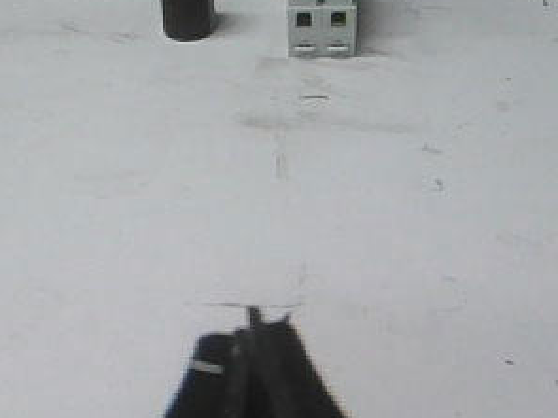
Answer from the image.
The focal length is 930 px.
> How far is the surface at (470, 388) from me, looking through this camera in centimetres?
31.3 cm
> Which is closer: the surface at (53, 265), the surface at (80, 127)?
the surface at (53, 265)
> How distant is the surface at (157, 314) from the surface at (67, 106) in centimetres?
15.5 cm
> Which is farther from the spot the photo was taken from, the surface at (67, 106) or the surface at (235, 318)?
the surface at (67, 106)
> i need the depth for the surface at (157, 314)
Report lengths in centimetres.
34.1 cm
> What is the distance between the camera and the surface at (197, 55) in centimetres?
49.1 cm
